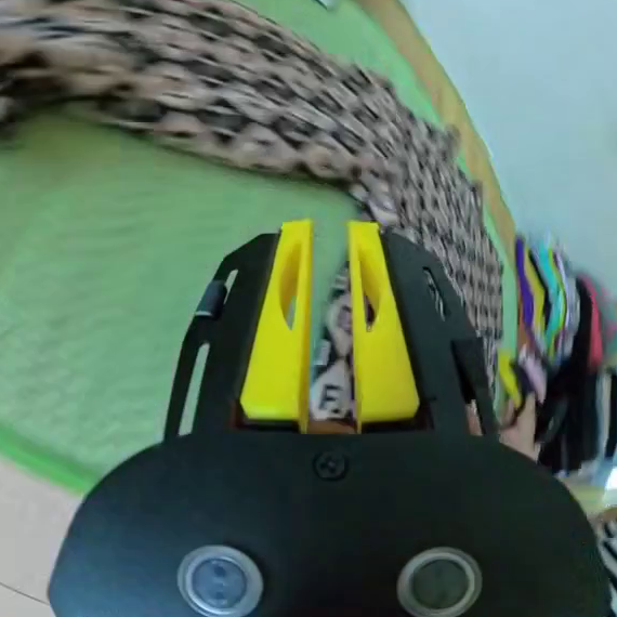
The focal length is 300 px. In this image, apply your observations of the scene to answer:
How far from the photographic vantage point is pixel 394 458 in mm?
55

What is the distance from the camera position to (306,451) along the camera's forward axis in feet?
0.189

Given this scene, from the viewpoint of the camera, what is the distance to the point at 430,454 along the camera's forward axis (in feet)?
0.179

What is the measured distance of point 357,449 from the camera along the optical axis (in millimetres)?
57

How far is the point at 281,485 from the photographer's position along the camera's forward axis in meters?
0.053

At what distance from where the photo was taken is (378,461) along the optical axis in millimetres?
55
